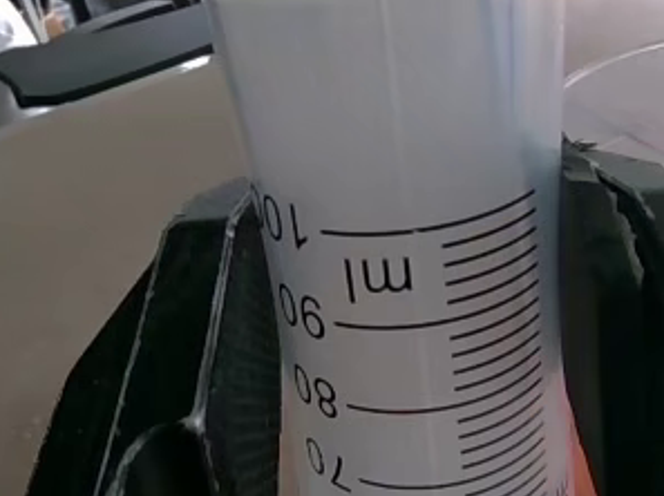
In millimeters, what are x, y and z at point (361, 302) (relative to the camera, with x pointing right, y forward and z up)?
(3, 84, -5)

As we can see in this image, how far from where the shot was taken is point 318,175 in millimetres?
80

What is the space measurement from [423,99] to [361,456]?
0.04 m

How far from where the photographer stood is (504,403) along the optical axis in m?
0.09

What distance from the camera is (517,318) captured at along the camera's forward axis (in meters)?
0.09

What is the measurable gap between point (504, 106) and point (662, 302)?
2.1cm

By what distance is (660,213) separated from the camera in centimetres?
7.5

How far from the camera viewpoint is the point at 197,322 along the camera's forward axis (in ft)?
0.23

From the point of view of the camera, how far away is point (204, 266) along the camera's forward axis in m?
0.08

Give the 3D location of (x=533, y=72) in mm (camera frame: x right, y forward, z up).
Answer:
(18, 78, 16)

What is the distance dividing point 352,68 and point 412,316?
24 millimetres

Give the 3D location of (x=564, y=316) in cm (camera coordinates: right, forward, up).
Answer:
(2.2, 8.6, -0.6)

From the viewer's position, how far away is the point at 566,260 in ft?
0.27

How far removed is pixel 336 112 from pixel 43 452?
0.04 meters

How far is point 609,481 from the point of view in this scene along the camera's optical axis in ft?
0.26

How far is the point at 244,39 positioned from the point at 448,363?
36 millimetres

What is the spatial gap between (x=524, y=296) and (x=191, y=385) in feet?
0.12

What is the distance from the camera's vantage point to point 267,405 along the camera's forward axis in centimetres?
8.6
